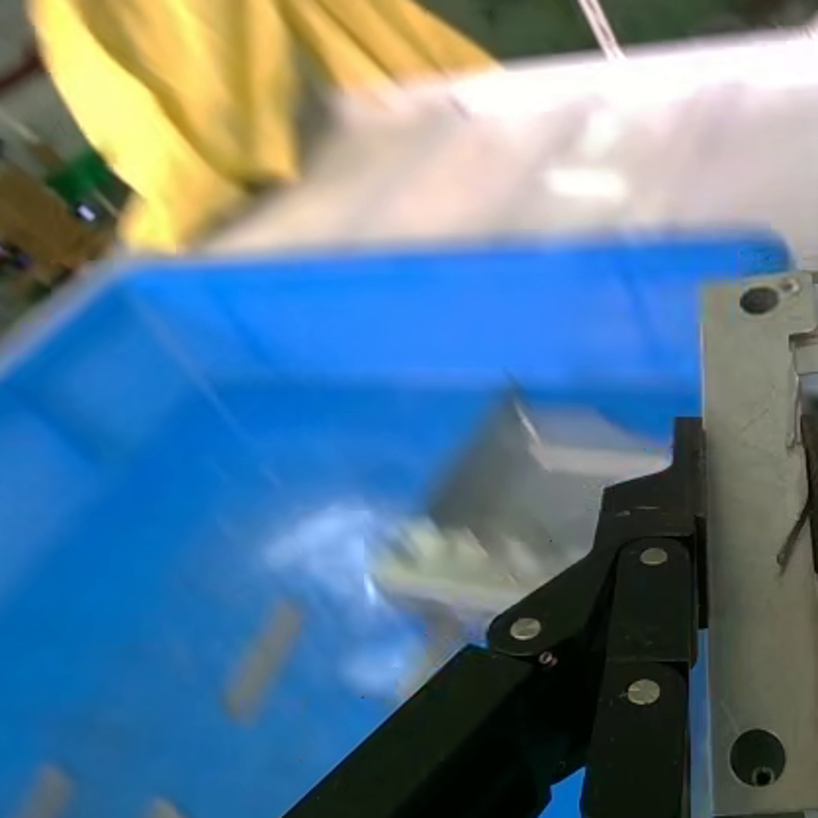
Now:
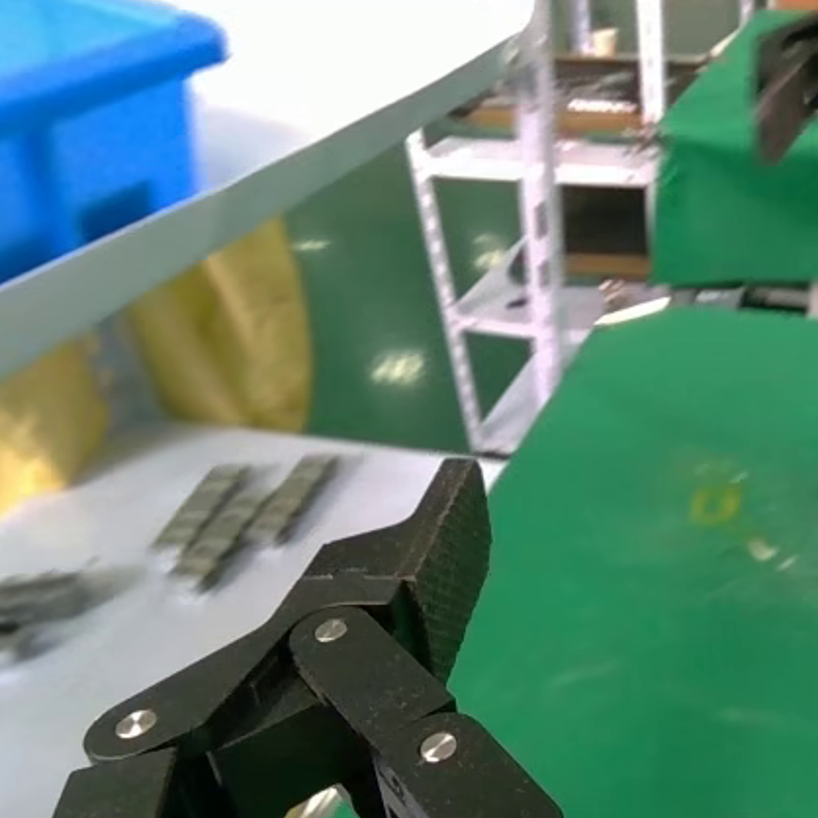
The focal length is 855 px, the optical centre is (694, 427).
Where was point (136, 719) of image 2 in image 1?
on the gripper
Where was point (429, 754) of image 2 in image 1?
on the gripper
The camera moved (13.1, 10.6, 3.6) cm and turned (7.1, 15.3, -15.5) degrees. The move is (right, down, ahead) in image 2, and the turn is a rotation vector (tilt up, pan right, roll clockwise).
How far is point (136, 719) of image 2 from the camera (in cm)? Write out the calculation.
Same point in image 1: it moves with the camera, so can't triangulate
Estimated depth ~ 9.3 cm
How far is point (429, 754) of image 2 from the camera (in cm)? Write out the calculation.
Same point in image 1: it moves with the camera, so can't triangulate
Estimated depth ~ 8.6 cm
